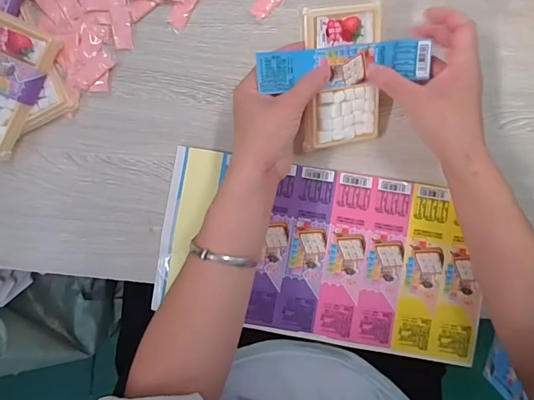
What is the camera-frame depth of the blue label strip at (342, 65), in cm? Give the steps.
Edges: (256, 75), (432, 59)
Actual size parallel to the image plane ≈ 16.3 cm
Size in the image = √((432 − 256)² + (75 − 59)²) = 177 px
Focal length ≈ 390 px
Distance = focal length × actual size / size in the image = 390 × 16.3 / 177 = 35.9 cm
